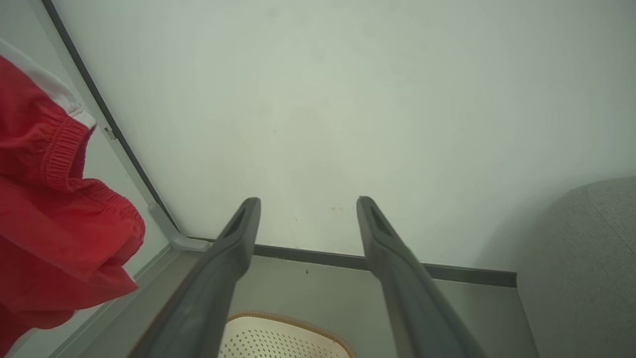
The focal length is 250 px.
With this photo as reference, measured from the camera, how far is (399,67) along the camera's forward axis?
1.308 ft

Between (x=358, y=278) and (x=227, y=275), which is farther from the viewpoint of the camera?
(x=358, y=278)

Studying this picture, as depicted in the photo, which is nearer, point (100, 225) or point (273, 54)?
point (100, 225)

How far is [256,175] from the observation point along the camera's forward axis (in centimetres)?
63.7

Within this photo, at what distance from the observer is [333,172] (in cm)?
55.4

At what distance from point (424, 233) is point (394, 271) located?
53.9 cm

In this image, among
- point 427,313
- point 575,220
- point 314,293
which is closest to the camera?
point 427,313

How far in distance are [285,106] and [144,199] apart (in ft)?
2.04

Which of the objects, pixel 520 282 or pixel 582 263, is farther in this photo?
pixel 520 282

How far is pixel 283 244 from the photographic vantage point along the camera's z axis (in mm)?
757

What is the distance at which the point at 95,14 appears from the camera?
530 mm

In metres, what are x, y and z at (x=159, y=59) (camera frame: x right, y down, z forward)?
(-0.372, -0.322, 0.544)

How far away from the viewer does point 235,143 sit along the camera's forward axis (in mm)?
606

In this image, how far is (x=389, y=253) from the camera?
0.08 meters

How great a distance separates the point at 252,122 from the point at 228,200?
0.925ft

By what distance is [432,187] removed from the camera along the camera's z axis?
493 mm

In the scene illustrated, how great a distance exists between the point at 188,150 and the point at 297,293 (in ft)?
1.67

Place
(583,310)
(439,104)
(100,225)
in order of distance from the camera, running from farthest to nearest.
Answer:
(439,104)
(583,310)
(100,225)

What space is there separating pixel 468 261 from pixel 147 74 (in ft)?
2.96

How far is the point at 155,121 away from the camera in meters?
0.66

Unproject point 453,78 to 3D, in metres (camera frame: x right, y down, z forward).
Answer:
(0.214, -0.191, 0.380)

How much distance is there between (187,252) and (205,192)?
331mm

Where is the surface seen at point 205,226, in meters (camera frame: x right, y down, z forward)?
(-0.403, 0.103, 0.849)
